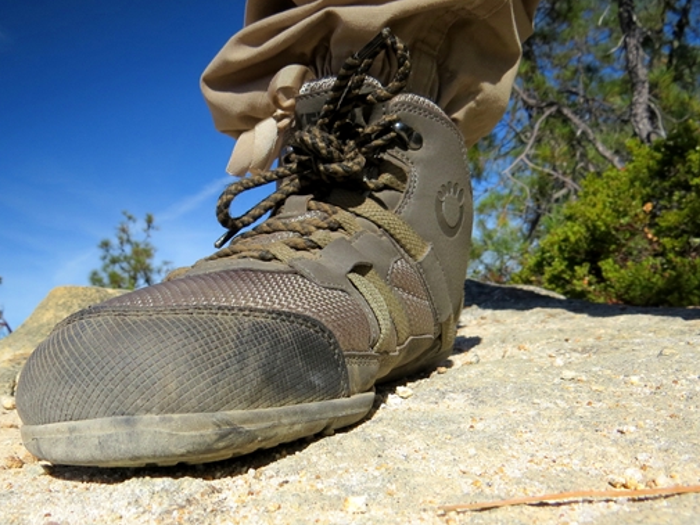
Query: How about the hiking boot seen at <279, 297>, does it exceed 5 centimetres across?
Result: Yep.
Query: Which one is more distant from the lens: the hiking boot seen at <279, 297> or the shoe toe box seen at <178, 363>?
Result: The hiking boot.
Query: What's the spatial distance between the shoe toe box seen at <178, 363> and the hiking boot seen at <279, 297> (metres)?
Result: About 0.051 metres.
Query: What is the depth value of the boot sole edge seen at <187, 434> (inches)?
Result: About 8.3 inches.
